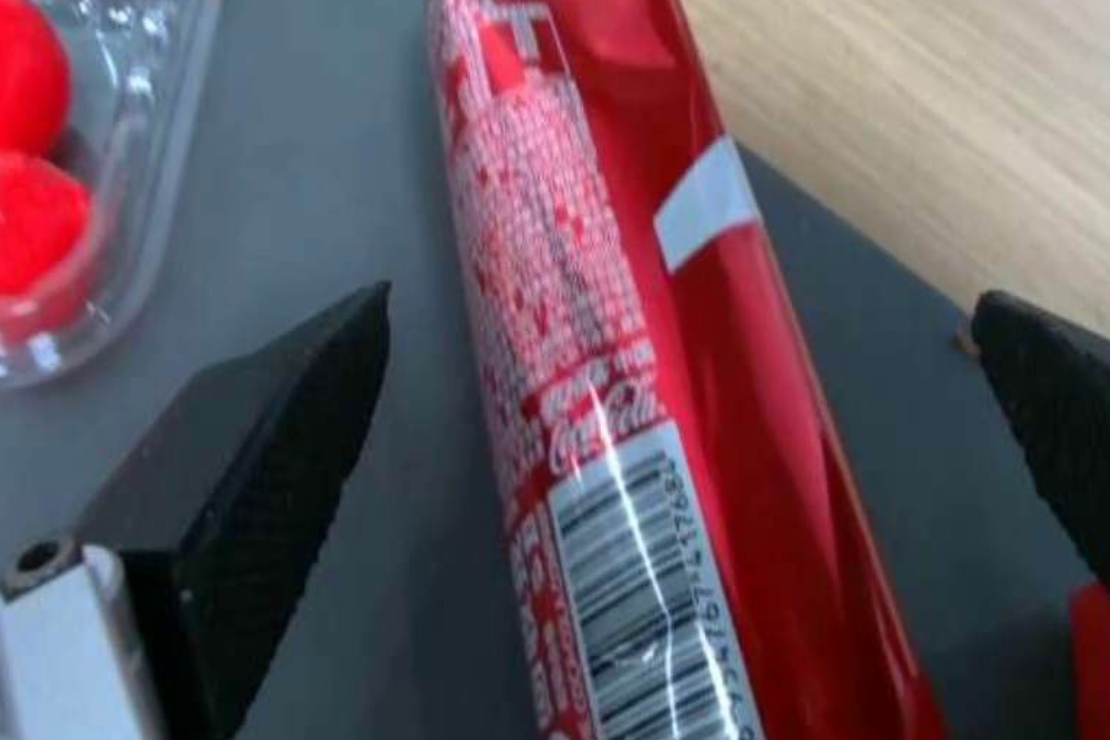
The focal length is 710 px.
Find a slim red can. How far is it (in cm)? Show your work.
Position in the image: (620, 334)
Opposite edges: (482, 395), (785, 286)
Size in the image = √((785 − 482)² + (395 − 286)²) = 322 px
Real size ≈ 5.2 cm
Depth = focal length × real size / size in the image = 710 × 5.2 / 322 = 11.5 cm
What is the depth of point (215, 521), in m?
0.073
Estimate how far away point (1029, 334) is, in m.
0.108
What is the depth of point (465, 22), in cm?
13.7
